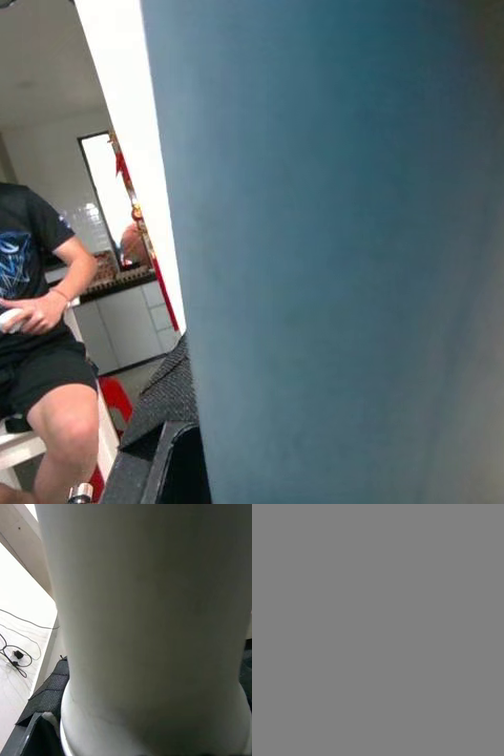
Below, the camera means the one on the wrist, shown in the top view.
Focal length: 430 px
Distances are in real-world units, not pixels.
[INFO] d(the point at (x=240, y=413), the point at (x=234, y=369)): 0.8 centimetres
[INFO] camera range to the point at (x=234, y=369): 6.5 centimetres
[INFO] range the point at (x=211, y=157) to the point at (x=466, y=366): 4.5 centimetres
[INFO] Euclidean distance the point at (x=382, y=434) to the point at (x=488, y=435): 1.5 centimetres
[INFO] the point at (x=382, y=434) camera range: 6.3 centimetres
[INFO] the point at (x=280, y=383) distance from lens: 6.2 centimetres
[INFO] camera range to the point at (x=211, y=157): 6.0 centimetres
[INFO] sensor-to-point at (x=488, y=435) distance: 6.0 centimetres
